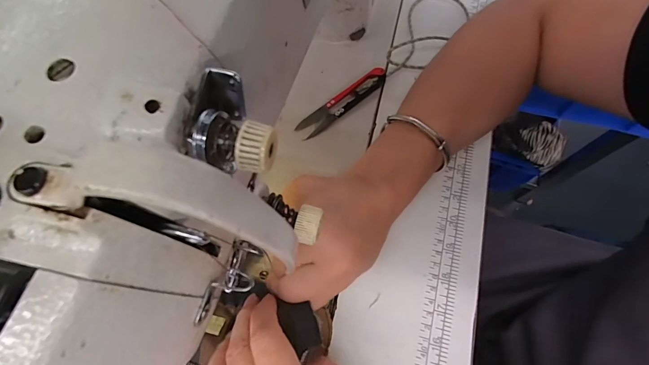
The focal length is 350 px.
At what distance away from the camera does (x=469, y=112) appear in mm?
288

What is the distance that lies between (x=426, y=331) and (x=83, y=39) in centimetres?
28.2

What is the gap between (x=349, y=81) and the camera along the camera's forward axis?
0.358 meters

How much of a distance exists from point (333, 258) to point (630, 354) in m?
0.216

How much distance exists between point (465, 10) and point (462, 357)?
349 millimetres

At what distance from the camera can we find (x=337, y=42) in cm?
37.5

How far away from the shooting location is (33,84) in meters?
0.097

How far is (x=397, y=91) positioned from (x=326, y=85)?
0.240 ft

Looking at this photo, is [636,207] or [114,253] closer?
[114,253]

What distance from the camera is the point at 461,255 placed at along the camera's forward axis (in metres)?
0.296

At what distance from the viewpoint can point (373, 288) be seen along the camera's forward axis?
289 mm

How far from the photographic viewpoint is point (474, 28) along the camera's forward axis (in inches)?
11.90

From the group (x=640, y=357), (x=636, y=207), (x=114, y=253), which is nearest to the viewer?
(x=114, y=253)

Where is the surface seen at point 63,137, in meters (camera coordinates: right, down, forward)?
(-0.068, -0.012, 0.091)

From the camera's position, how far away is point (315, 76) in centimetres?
36.1

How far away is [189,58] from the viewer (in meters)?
0.107

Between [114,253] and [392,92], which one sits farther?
[392,92]

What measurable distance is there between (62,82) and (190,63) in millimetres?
35

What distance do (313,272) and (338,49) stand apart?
25.3 centimetres

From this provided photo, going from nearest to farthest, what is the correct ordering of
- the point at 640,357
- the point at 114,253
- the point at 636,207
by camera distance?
the point at 114,253
the point at 640,357
the point at 636,207

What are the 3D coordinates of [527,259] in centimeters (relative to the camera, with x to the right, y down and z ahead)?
(24.5, 9.3, 42.0)

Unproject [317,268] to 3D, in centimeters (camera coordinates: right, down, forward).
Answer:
(-0.5, 5.4, 22.0)

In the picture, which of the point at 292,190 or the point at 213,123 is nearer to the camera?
the point at 213,123
